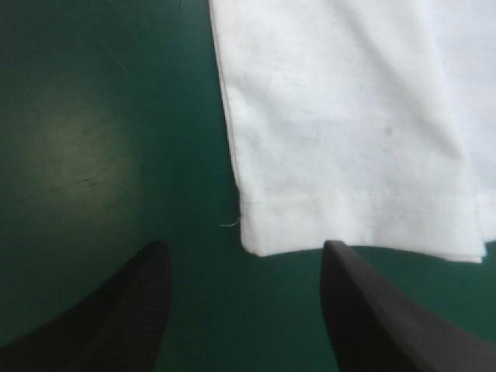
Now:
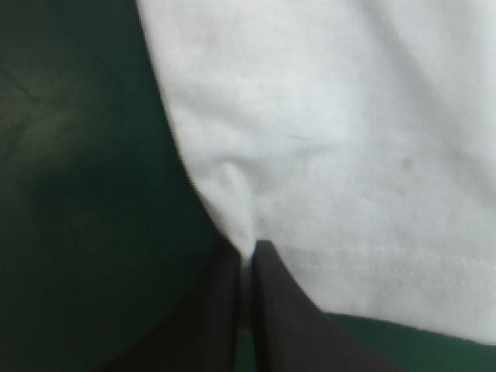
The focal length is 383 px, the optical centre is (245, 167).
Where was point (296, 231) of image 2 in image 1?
[311, 182]
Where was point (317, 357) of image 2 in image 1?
on the gripper
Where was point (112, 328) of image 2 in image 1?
[179, 249]
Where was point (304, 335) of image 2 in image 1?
on the gripper
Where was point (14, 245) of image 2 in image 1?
[128, 177]
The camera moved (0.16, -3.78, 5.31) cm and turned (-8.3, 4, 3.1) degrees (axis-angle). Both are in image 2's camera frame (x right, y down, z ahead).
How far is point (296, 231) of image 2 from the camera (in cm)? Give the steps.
In image 1: (311, 182)
Lens distortion: small
Without the rotation = (311, 182) rotated by (8.3, -4, -3.1) degrees = (283, 124)
Shift in y = 124 - 231 = -107 px
Pixels from centre = 124 - 167 = -43 px
Depth = (focal length * move down - pixels from centre * move ahead) / shift = (383 * (-3.78) - (-43) * 5.31) / (-107) = (-1447.74 - (-228.33)) / (-107) = -1219.41 / (-107) = 11.4 cm
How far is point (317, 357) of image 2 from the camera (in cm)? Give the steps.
In image 1: it moves with the camera, so can't triangulate
Estimated depth: about 6.2 cm
